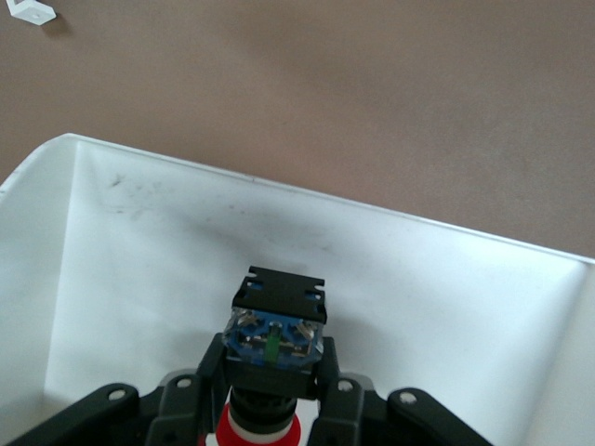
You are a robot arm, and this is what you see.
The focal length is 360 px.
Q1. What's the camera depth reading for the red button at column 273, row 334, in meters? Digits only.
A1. 0.136

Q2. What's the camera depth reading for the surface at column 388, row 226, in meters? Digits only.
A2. 0.173

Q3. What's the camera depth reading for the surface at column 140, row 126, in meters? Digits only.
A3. 0.327

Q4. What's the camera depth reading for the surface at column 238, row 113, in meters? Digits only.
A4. 0.309

